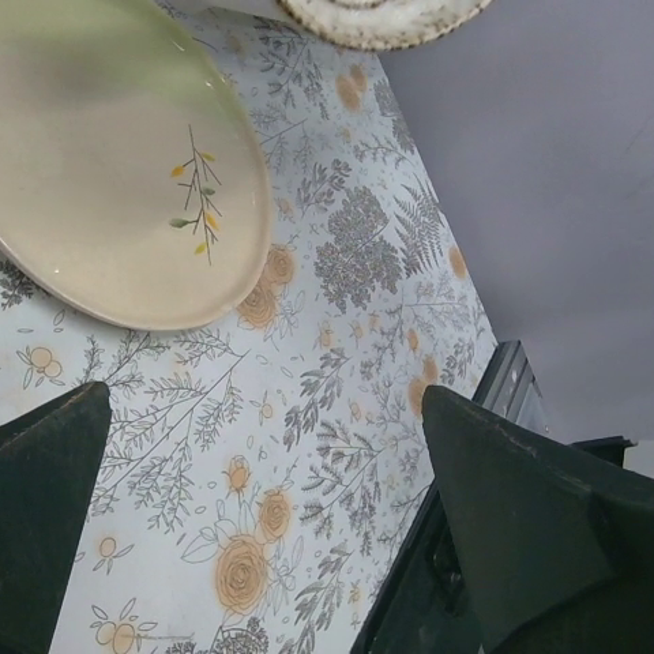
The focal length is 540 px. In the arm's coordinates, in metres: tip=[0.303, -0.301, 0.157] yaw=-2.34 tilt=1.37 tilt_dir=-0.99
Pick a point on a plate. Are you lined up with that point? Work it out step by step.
Plate: at (100, 150)
Going straight down, the gripper lands at: (41, 452)
Offset right in the image ≈ -0.002 m
Offset up in the image ≈ 0.160 m
Image right, in the arm's axes = (cos(yaw), sin(yaw)) = (cos(-2.34), sin(-2.34)) = (-0.696, -0.718)
Image up, in the arm's axes = (-sin(yaw), cos(yaw)) = (0.718, -0.696)
Move = offset right × image right + offset up × image up = -0.002 × (-0.696, -0.718) + 0.160 × (0.718, -0.696) = (0.116, -0.110) m
Target = tip + move = (0.303, -0.301) + (0.116, -0.110) = (0.419, -0.411) m
Distance to move = √(0.116² + (-0.110)²) = 0.160 m
Lined up (within 0.02 m)? 0.160 ≥ 0.02, so no
